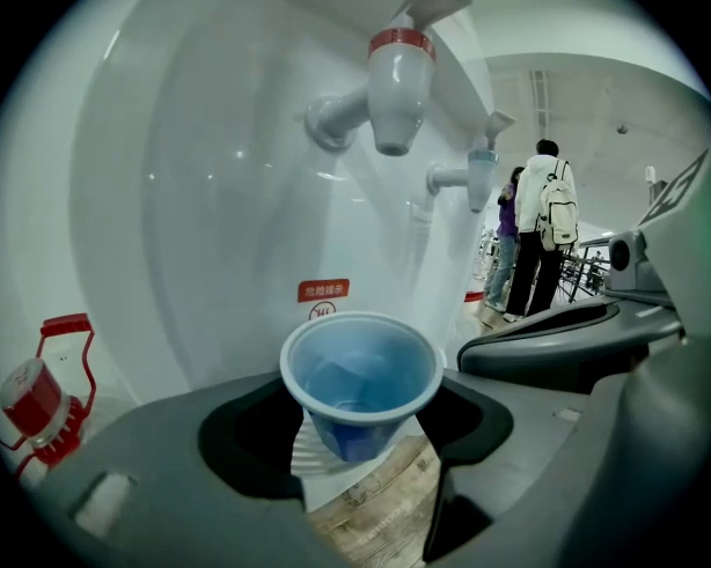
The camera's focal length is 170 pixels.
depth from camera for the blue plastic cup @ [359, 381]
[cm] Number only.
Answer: 10
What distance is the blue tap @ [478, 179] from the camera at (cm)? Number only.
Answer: 11
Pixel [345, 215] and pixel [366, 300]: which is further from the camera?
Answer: pixel [366, 300]
